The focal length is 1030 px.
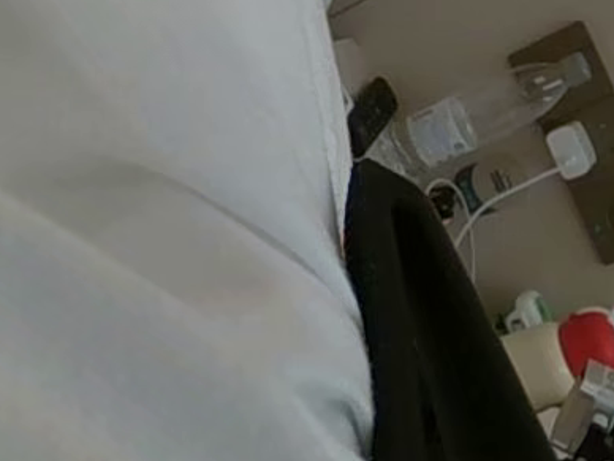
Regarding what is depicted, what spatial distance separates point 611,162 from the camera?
109.2 cm

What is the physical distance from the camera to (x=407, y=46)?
115.8 centimetres

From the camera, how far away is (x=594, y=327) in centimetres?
96.3

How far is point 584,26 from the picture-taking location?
108.5 cm

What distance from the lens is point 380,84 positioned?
114.9 centimetres

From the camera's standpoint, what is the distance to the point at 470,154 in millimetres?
1115
